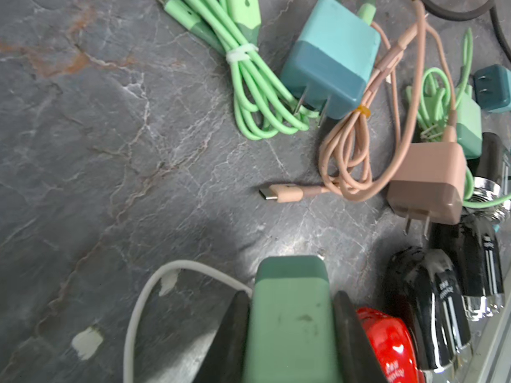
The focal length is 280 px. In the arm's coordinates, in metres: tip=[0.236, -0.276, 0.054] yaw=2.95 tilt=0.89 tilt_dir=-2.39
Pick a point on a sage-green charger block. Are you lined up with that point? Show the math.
Sage-green charger block: at (289, 350)
Where the gripper would land if it went straight down: (294, 308)
Error right in the picture ≈ -0.014 m
Error up in the picture ≈ -0.003 m
Picture right, in the arm's axes = (cos(yaw), sin(yaw)) = (cos(2.95), sin(2.95)) = (-0.982, 0.190)
Picture up, in the arm's axes = (-sin(yaw), cos(yaw)) = (-0.190, -0.982)
Move = error right × picture right + error up × picture up = -0.014 × (-0.982, 0.190) + (-0.003) × (-0.190, -0.982) = (0.014, 0.000) m
New position = tip + move = (0.236, -0.276) + (0.014, 0.000) = (0.250, -0.276) m
Length of the move = √(0.014² + 0.000²) = 0.014 m
Lined up (within 0.02 m)? 0.014 < 0.02, so yes
